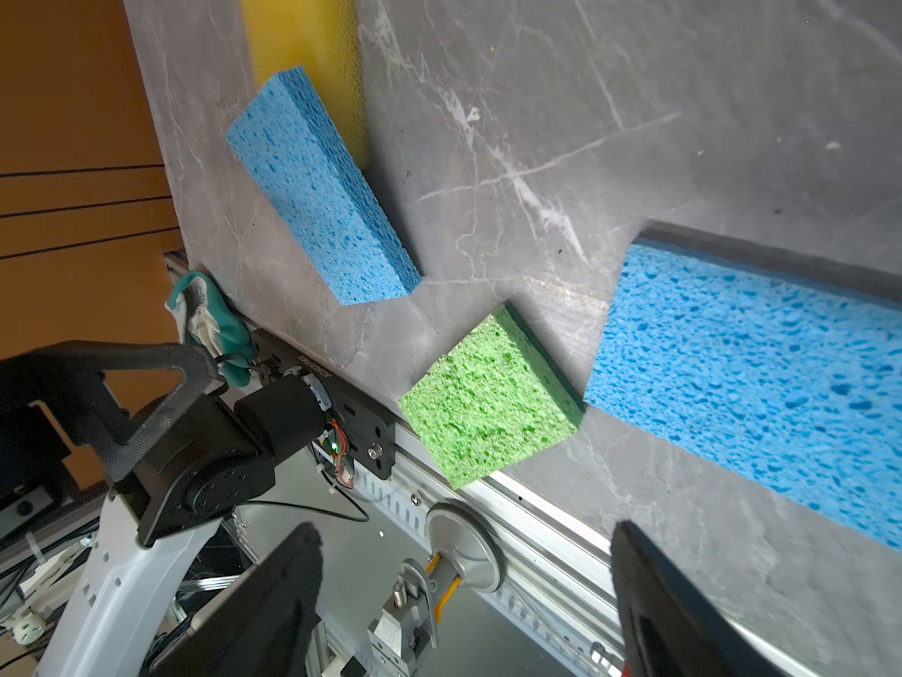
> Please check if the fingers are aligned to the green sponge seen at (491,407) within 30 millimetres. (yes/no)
no
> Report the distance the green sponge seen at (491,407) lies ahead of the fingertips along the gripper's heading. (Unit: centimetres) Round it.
Approx. 11 centimetres.
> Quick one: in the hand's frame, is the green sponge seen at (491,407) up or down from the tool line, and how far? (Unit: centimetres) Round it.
The gripper's vertical error to the green sponge seen at (491,407), expressed in its own frame, is 5 centimetres down.
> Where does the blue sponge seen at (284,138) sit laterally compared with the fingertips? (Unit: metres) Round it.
0.09 metres to the left, roughly.
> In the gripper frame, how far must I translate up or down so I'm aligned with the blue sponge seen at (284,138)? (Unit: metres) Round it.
In the gripper's own frame, the vertical correction needed to align with the blue sponge seen at (284,138) is 0.08 metres up.
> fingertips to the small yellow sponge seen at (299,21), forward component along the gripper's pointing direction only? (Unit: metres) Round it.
That'd be 0.18 metres.
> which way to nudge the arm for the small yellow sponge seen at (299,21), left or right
For the small yellow sponge seen at (299,21), it's left.
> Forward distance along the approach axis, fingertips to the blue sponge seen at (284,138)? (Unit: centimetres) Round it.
Still 16 centimetres.
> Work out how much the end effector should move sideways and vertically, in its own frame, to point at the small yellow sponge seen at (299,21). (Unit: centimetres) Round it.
The sideways and vertical offset from the gripper's axis to the small yellow sponge seen at (299,21) is 8 centimetres to the left and 13 centimetres up.
